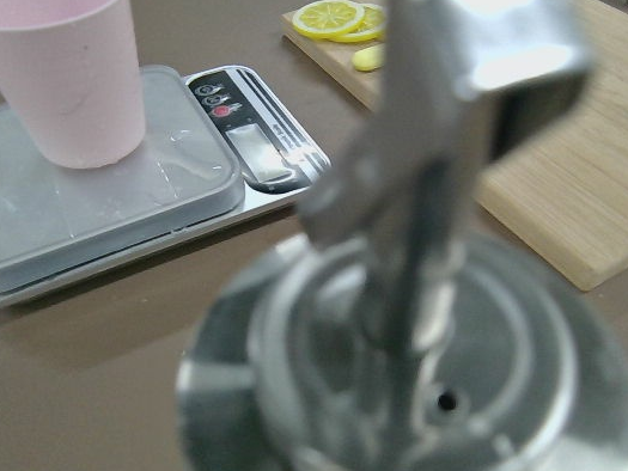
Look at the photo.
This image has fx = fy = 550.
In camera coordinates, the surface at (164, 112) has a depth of 33.4 cm.
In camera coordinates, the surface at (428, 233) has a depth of 8.9 cm.
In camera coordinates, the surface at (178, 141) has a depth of 31.5 cm.
